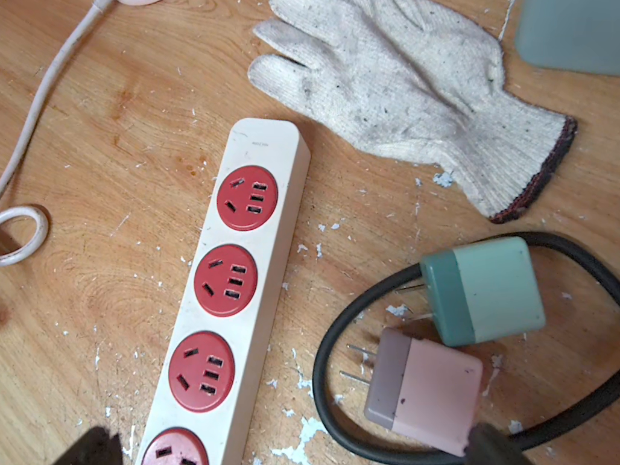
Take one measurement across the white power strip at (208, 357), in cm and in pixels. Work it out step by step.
Physical size ≈ 5.1 cm
Opposite edges: (169, 347), (261, 372)
Size in the image = √((261 - 169)² + (372 - 347)²) = 95 px
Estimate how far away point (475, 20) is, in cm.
25.9
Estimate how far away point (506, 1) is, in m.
0.257
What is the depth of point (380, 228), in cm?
23.7
